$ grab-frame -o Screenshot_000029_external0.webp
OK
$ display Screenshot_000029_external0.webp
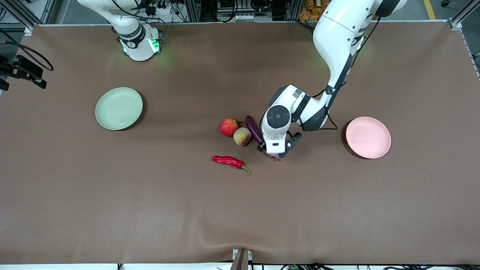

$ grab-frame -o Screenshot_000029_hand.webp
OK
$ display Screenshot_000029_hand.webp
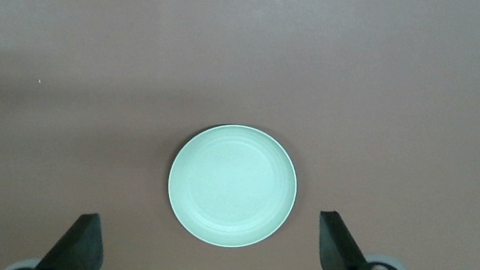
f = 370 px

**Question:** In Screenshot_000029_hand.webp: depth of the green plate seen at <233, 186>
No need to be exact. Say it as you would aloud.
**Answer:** Six hundred fifty-eight millimetres

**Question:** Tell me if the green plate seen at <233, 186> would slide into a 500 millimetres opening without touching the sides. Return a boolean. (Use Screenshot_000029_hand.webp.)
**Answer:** True

